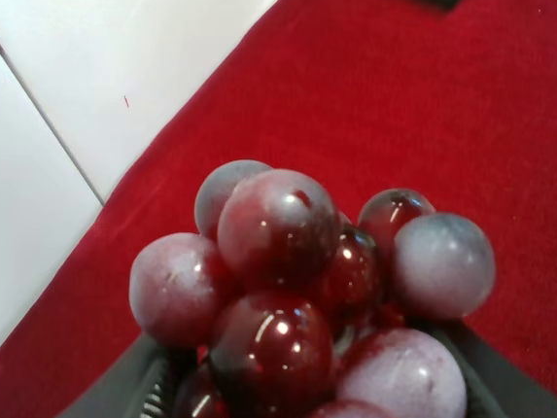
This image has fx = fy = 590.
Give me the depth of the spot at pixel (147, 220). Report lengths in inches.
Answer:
Maybe 19.6 inches.
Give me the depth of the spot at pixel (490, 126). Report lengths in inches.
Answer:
Maybe 19.2 inches.
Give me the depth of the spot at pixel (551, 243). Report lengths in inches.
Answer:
Maybe 16.3 inches.
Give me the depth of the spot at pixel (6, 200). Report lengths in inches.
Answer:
Maybe 17.0 inches.
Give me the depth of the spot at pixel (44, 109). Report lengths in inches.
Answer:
Maybe 17.3 inches.
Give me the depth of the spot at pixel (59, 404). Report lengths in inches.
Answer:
Maybe 16.1 inches.
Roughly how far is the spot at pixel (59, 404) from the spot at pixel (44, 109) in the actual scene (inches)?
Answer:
I get 8.3 inches.
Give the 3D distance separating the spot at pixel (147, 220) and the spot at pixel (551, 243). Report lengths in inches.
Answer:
Straight line: 12.2 inches.
